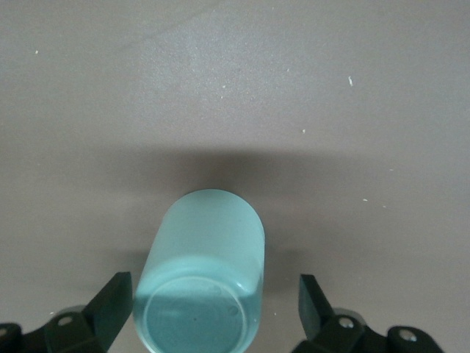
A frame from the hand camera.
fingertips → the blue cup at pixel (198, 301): 4.7 centimeters
